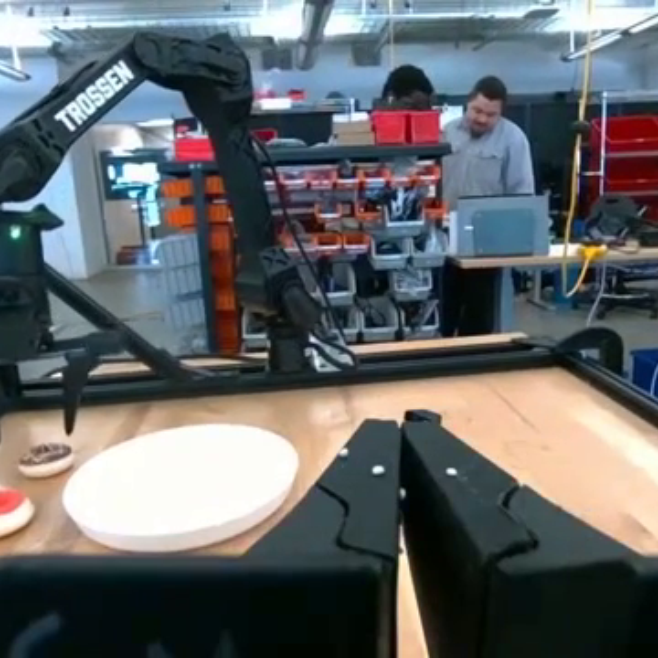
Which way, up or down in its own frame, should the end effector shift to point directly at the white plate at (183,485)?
down
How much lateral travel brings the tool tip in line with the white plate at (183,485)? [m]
0.147 metres left
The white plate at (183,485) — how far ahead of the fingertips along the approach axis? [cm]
33.4 centimetres
